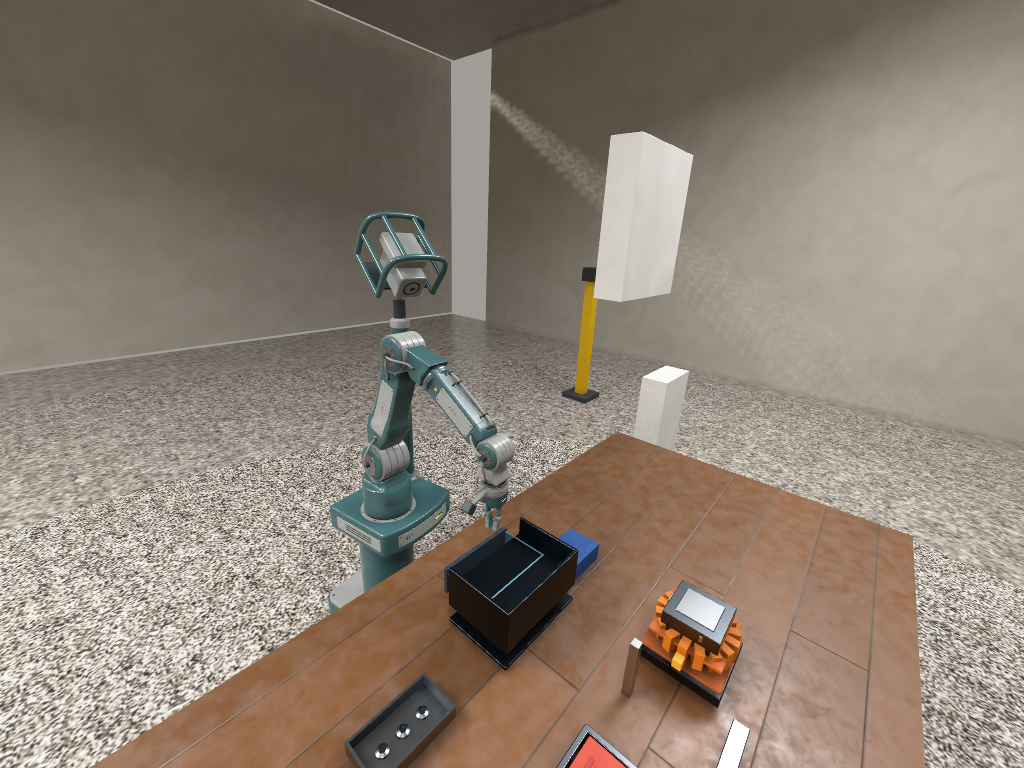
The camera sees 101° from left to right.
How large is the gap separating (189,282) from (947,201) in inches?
337.04

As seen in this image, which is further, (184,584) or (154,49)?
(154,49)

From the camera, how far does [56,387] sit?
4.26 metres

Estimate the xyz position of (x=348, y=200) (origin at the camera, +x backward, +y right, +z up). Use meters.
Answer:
(-6.952, -2.697, 3.027)

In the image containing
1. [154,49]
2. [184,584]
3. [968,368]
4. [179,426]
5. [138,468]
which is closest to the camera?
[184,584]

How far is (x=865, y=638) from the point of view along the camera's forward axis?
0.94 m

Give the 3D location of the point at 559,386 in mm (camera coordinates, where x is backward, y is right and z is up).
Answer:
(-4959, 559, -29)

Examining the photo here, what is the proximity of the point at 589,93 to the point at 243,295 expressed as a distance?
18.826ft

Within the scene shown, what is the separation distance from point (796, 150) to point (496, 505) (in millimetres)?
5528

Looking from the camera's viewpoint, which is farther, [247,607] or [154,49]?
[154,49]

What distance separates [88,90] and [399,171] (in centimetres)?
395.7

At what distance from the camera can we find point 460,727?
73.6 cm

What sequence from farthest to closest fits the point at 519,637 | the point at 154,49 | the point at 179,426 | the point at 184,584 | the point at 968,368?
the point at 154,49, the point at 968,368, the point at 179,426, the point at 184,584, the point at 519,637

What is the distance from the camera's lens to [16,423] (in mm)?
3498

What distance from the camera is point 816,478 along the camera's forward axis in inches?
127.08

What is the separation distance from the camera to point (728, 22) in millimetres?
4710

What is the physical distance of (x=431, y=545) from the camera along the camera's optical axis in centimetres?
235.5

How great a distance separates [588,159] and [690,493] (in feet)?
19.56

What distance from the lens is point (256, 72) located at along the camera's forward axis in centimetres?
561.8

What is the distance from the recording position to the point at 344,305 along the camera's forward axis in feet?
24.13

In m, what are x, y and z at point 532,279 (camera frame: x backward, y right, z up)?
(-7.294, 0.355, 1.809)

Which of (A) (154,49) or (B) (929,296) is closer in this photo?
(B) (929,296)

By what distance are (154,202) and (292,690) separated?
6.57 meters
